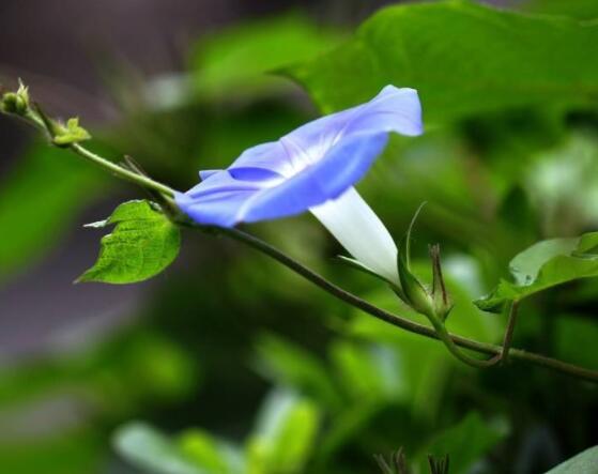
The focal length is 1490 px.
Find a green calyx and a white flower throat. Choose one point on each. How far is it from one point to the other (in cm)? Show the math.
Green calyx: at (416, 288), depth ≈ 31.9 cm
White flower throat: at (359, 232), depth ≈ 32.9 cm
Difference across the image ≈ 1.7 cm
Depth difference = 32.9 − 31.9 = 1.0 cm
Distance = √(difference across the image² + depth difference²) = √(1.7² + 1.0²) = 2.0 cm
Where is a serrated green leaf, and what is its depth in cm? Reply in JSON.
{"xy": [135, 245], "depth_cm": 32.1}
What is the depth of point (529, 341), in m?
0.428
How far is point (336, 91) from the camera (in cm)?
41.5
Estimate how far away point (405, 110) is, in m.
0.305
